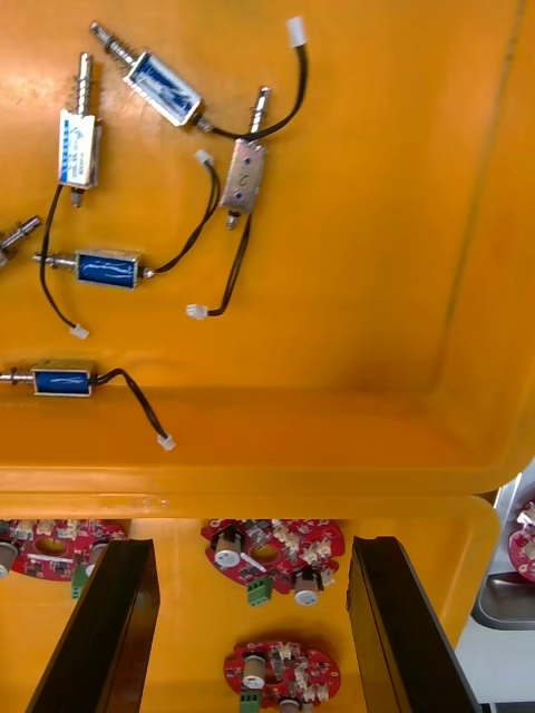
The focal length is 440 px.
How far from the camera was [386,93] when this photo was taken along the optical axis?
20.0 cm

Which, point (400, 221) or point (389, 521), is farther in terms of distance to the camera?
point (389, 521)

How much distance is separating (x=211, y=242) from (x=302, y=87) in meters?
0.081

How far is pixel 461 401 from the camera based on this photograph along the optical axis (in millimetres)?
233

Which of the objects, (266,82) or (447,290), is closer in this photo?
(266,82)

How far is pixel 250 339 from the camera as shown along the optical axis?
0.790 ft

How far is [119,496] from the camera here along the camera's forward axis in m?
0.195

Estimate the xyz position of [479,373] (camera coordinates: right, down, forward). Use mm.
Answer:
(112, 14, 219)

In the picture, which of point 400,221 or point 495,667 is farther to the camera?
point 495,667

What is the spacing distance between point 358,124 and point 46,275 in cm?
17.0

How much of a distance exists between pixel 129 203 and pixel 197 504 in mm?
146

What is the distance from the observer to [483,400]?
21.5cm

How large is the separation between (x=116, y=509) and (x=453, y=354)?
0.192 m

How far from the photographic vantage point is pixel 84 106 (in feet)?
0.607

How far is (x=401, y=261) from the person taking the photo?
0.755 feet

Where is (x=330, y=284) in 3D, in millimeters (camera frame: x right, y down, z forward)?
(39, -33, 232)

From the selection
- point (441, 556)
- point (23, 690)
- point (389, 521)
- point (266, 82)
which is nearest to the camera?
point (266, 82)

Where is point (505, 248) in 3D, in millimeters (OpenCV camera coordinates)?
(116, -45, 202)

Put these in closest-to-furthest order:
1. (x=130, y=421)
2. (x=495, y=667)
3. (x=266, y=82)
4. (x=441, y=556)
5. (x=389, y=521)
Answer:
(x=266, y=82)
(x=130, y=421)
(x=441, y=556)
(x=389, y=521)
(x=495, y=667)

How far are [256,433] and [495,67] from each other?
0.205 m

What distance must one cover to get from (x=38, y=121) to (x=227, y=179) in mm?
89

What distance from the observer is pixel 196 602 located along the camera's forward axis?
12.31 inches

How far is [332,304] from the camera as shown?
237mm
